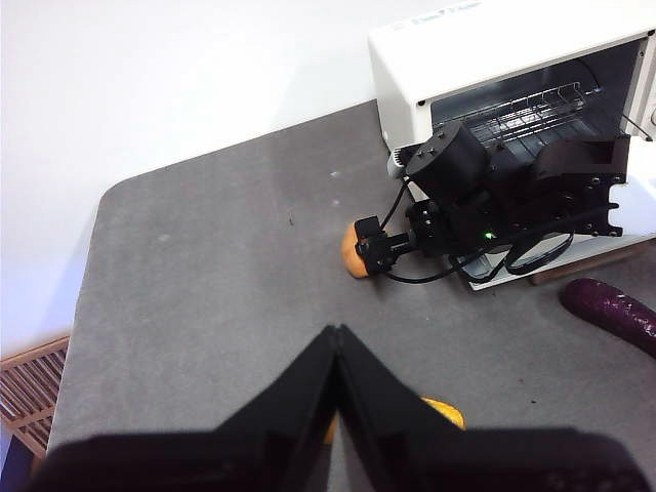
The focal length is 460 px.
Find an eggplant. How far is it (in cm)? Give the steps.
Position in the image: (614, 314)
Edge pixels: (604, 329), (624, 293)
Apparent span = √((624 − 604)² + (329 − 293)²) = 41 px
Actual span ≈ 4.2 cm
Depth = focal length × actual span ÷ apparent span = 460 × 4.2 ÷ 41 = 47.1 cm
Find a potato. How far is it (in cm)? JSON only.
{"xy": [352, 256], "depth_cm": 58.6}
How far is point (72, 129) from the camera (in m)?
0.823
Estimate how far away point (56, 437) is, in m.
0.551
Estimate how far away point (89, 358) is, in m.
0.621
